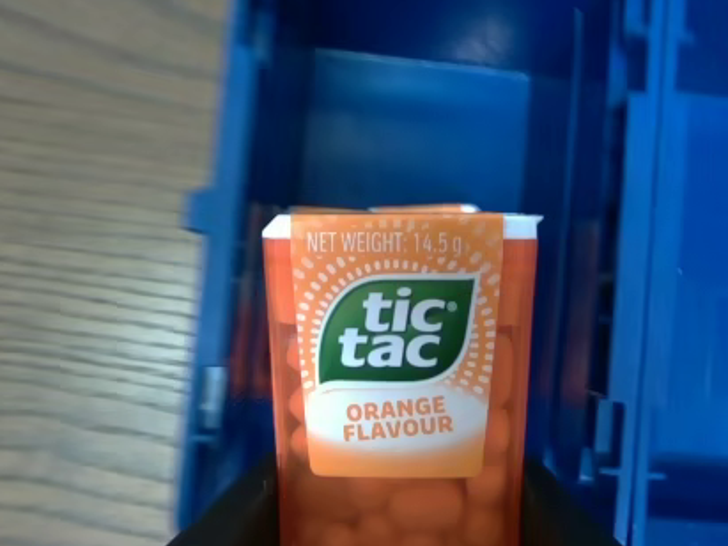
Looking at this photo, is the spot at pixel 50,353 or the orange candy box located at 401,382 farther from where the picture was taken? Answer: spot at pixel 50,353
Can you tell me which is farther away, the spot at pixel 87,378 or the spot at pixel 709,34? Answer: spot at pixel 87,378
Which has the lower depth value, the spot at pixel 635,204 or the spot at pixel 39,477? Answer: spot at pixel 635,204
Do you think the spot at pixel 707,85 or the spot at pixel 300,399 is closer to the camera? Answer: spot at pixel 300,399
what's the real distance the spot at pixel 39,477 to the orange candy box located at 401,382
(Unit: metres) Answer: 0.176
